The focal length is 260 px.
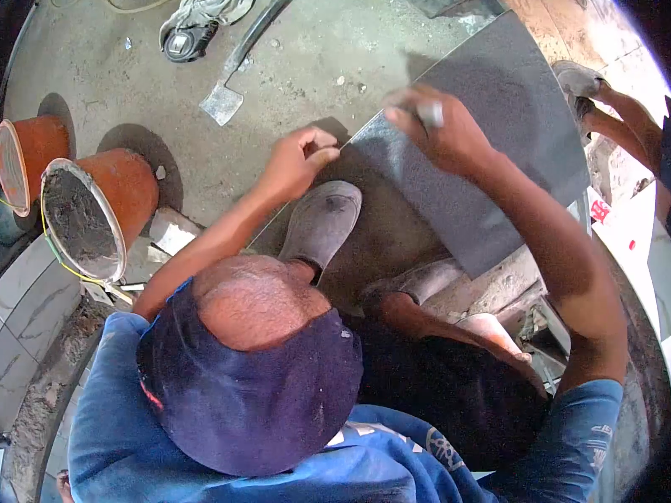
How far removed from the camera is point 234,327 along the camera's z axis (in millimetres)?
111

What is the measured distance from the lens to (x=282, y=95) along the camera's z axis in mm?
364

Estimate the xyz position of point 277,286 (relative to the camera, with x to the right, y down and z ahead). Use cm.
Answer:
(-3.4, 2.1, 15.0)

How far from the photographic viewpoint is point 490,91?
0.948ft

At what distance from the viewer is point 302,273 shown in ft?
1.573

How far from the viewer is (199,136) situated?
402mm

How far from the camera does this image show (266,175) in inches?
12.06

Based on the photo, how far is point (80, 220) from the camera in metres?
0.382

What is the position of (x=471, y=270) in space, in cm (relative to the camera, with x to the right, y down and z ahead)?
(29.3, 3.8, 49.9)

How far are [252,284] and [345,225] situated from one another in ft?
1.072

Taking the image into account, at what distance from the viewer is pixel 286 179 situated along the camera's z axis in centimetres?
30.2

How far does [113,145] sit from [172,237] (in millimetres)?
281

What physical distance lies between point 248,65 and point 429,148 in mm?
321

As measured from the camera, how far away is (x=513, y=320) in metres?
0.679

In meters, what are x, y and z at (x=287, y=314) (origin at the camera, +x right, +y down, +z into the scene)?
(-0.025, 0.034, 0.133)
